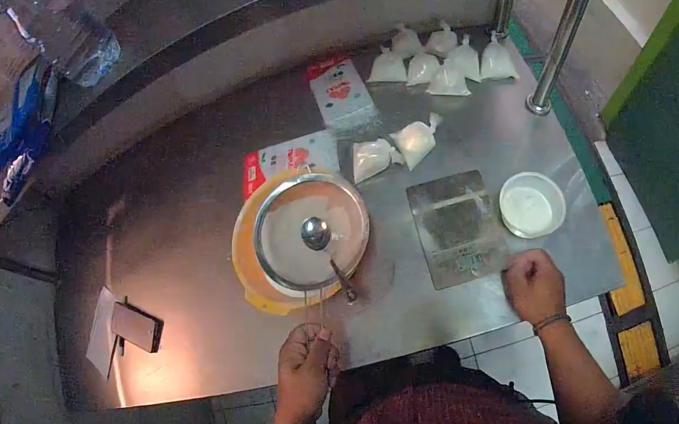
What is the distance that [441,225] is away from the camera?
574 mm

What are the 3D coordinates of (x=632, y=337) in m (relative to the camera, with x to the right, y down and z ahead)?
(1.132, 0.473, 0.958)

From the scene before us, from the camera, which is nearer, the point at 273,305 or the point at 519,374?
the point at 273,305

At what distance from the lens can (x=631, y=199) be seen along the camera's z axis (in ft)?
3.690

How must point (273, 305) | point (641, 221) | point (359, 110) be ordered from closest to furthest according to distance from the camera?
point (273, 305) < point (359, 110) < point (641, 221)

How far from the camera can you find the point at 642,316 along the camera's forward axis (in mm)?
968

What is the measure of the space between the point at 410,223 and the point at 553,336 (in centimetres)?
29.9

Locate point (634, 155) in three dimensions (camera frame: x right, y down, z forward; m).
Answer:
(1.221, -0.299, 1.099)

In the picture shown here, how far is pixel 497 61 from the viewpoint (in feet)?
2.142

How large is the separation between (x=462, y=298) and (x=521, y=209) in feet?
0.583

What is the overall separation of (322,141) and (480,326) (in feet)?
1.496

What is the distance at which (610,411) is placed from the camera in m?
0.277

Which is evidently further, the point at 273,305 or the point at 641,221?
the point at 641,221

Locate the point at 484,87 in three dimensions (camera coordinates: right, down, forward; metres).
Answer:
(0.286, -0.270, 0.662)

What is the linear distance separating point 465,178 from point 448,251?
13.8cm

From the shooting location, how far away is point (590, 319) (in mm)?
1092

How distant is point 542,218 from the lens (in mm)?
502

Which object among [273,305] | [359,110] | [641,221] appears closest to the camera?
[273,305]

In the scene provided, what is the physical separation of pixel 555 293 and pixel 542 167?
0.259 meters

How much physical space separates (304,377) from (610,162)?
1.553 meters

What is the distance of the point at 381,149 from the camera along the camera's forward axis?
622mm

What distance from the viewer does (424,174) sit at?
0.622 m
